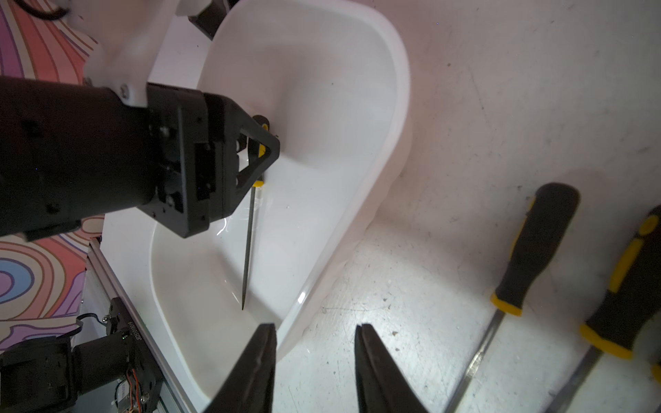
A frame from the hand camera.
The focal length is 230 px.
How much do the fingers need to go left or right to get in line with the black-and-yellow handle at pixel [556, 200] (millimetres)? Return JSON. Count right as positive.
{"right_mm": 106}

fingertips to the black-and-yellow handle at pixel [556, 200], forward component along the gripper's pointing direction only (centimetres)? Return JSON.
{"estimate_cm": 3.3}

